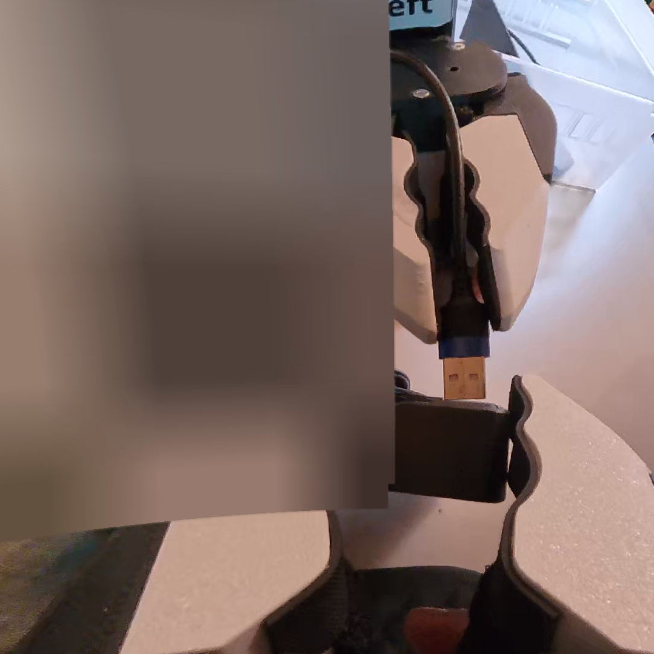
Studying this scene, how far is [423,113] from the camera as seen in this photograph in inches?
7.70

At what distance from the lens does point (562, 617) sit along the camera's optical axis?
0.182 feet

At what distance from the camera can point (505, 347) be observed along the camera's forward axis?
0.357 meters

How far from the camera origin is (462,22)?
589 mm

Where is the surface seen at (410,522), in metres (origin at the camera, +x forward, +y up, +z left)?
(0.261, -0.112, -0.049)

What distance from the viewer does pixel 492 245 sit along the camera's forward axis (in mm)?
138

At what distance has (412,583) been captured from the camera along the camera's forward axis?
0.222 m

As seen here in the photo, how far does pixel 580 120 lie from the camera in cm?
43.9

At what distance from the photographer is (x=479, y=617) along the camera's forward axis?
198 mm

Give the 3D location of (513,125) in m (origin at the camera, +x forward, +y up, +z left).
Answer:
(0.180, 0.071, -0.070)

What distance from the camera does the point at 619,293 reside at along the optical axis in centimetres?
42.5
